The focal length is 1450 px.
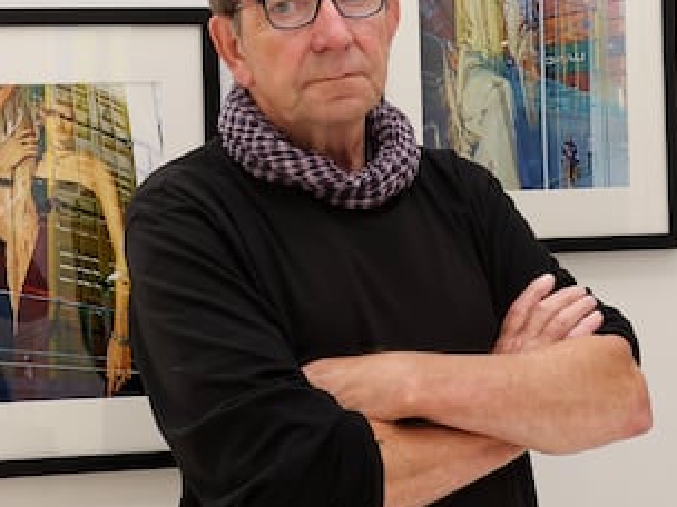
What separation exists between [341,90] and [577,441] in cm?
53

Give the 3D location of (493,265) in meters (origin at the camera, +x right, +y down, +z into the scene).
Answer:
(0.21, 0.02, 1.95)

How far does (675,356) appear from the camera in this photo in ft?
8.27

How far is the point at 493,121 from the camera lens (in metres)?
2.41

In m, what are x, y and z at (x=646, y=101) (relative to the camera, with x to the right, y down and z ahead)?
(0.53, -0.26, 2.46)

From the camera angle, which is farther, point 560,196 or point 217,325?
point 560,196

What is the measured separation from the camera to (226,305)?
65.0 inches

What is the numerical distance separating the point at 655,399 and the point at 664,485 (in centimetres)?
15

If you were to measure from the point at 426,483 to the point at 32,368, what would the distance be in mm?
850

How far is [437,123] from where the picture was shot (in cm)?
239

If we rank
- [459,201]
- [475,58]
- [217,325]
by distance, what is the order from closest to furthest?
1. [217,325]
2. [459,201]
3. [475,58]

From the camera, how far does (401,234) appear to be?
1.86 meters

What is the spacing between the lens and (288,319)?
176 cm

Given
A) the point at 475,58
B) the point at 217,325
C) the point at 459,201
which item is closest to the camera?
the point at 217,325

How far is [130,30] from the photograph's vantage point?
90.4 inches

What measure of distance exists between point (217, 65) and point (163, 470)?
659 mm

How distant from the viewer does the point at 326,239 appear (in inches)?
71.3

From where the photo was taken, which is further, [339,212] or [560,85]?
[560,85]

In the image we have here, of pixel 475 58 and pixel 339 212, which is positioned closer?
pixel 339 212

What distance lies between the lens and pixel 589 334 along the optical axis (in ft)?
6.03

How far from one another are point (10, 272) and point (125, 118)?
0.99 feet

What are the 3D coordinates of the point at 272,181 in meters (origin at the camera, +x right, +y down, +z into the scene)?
(-0.08, -0.09, 1.82)

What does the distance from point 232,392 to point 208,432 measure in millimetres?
52
